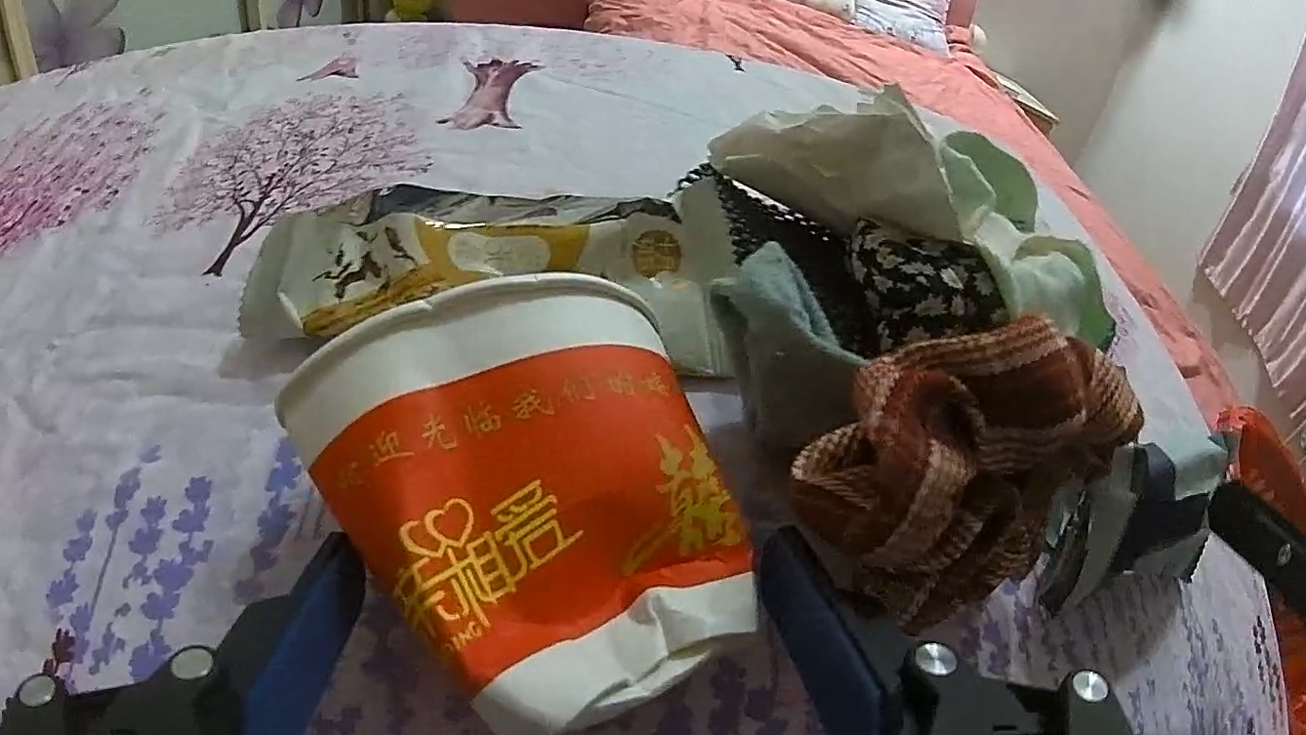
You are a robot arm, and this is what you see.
[request] How wide should I open the fingers to get around the orange-and-white paper cup at (531, 495)?
[reply] Roughly 0.06 meters
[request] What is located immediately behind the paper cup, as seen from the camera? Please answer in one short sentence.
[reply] A pale wrapped packet with a yellow design is located immediately behind the paper cup.
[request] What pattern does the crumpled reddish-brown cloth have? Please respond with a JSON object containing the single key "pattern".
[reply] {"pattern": "striped"}
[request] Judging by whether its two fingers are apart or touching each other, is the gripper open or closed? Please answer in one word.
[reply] Open
